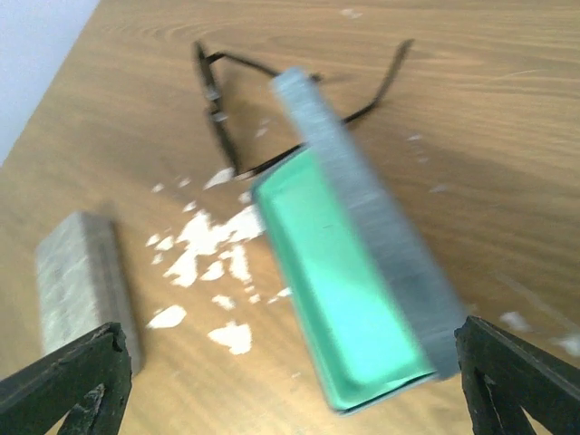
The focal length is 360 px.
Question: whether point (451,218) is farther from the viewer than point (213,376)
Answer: nope

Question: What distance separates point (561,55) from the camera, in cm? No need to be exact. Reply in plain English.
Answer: Roughly 20 cm.

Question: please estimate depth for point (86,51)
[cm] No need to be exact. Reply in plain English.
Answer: 51 cm or so.

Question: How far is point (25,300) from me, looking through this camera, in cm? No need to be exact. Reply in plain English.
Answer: Point (25,300) sits about 38 cm away.

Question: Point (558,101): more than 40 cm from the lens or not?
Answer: nope

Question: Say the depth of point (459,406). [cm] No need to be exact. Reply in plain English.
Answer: The camera is 17 cm from point (459,406).

